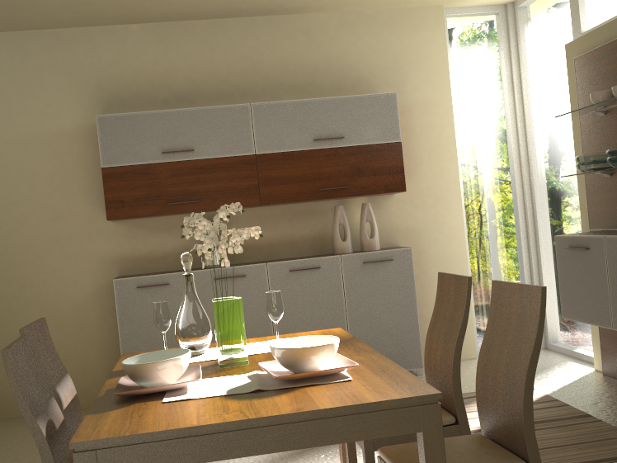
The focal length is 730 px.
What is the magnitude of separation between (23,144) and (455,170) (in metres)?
3.50

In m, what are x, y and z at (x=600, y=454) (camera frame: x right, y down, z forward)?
(1.45, 1.11, 3.65)

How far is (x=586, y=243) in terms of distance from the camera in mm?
4628

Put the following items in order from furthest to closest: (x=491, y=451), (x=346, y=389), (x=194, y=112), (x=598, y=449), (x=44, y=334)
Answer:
(x=194, y=112), (x=598, y=449), (x=44, y=334), (x=491, y=451), (x=346, y=389)

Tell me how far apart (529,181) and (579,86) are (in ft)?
4.34

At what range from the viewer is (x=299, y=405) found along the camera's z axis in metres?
2.02

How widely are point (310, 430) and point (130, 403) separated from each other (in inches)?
24.7

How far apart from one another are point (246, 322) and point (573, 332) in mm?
2628

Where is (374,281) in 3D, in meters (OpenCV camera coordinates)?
(0.51, 0.39, 5.73)

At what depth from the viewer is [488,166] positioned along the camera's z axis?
20.9 ft

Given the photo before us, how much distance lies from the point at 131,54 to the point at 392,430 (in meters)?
4.56

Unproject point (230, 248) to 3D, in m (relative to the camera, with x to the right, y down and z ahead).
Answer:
(-0.29, 0.07, 2.75)

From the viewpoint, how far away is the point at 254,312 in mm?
5588

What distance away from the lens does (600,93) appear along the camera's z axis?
15.0ft

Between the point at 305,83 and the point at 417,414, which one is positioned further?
the point at 305,83

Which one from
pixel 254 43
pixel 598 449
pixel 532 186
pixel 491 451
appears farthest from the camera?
pixel 532 186

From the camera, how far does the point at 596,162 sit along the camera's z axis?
459cm

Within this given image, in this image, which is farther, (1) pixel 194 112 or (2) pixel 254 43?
(2) pixel 254 43

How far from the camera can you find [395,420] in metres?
2.00

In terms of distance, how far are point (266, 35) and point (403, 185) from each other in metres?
1.66

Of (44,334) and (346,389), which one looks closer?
(346,389)

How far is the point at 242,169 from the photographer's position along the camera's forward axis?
558 centimetres

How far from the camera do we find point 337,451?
4.10 meters
